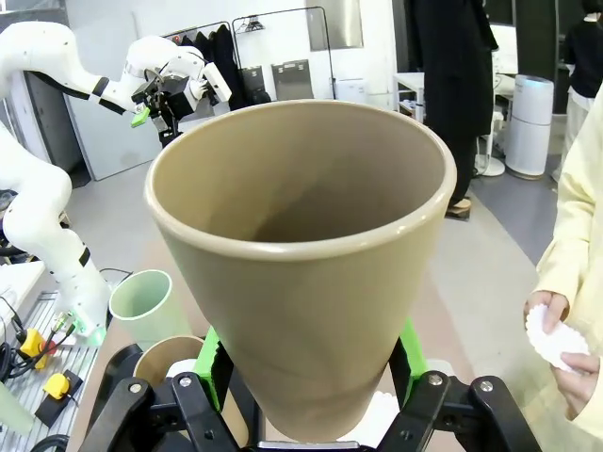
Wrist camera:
closer to viewer the white lacy coaster located at (x=556, y=340) vs the surface at (x=196, y=30): The white lacy coaster located at (x=556, y=340).
the surface at (x=555, y=21) depth: 302 centimetres.
more remote of the surface at (x=262, y=417) and the surface at (x=138, y=131): The surface at (x=138, y=131).
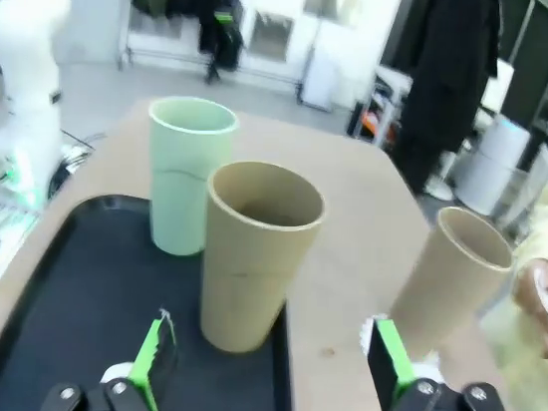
closer to viewer the mint cup located at (x=188, y=171) vs the surface at (x=174, y=13): The mint cup located at (x=188, y=171).
the surface at (x=117, y=212) depth: 43 centimetres.
more remote of the surface at (x=407, y=22) and the surface at (x=496, y=272): The surface at (x=407, y=22).
